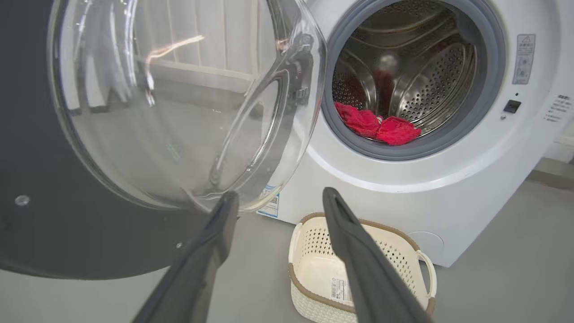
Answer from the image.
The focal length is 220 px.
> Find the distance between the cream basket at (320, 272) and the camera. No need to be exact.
54 centimetres
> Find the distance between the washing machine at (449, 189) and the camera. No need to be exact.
46 centimetres
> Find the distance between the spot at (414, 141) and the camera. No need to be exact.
47 centimetres
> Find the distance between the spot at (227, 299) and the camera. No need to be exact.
47 centimetres
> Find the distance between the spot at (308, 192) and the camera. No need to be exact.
56 centimetres
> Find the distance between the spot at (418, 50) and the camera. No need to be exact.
59 centimetres
